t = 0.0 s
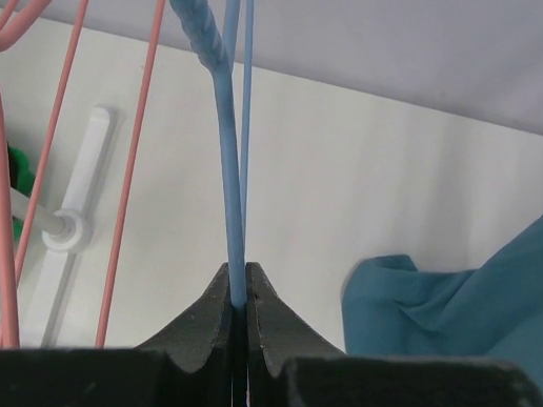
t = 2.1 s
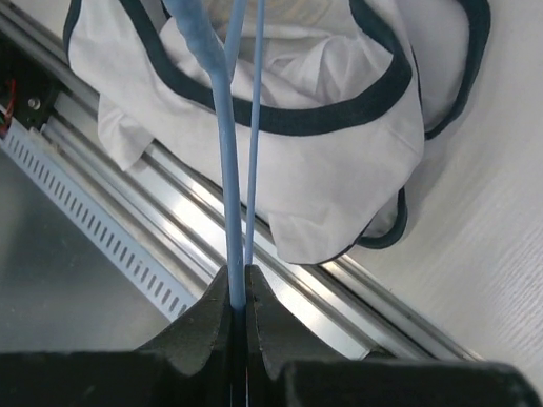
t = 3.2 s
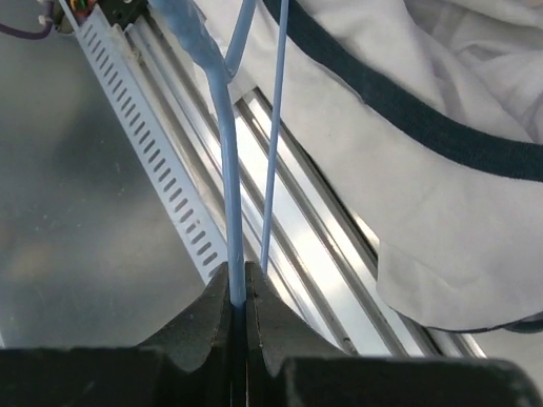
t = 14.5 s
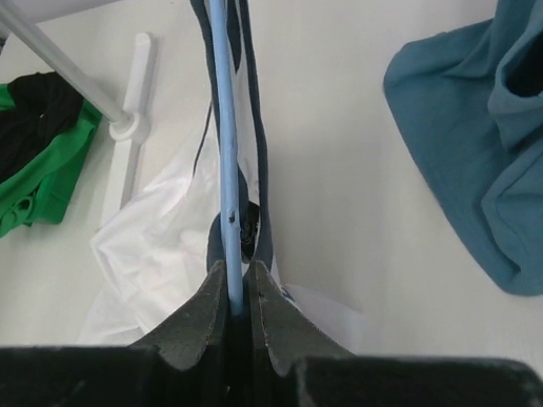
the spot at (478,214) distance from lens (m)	0.418
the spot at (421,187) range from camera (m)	0.453
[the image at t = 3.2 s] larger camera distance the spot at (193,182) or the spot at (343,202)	spot at (193,182)
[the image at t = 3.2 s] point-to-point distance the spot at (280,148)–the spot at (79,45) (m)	0.270
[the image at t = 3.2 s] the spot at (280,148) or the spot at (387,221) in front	spot at (387,221)
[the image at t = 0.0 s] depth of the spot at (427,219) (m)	0.572
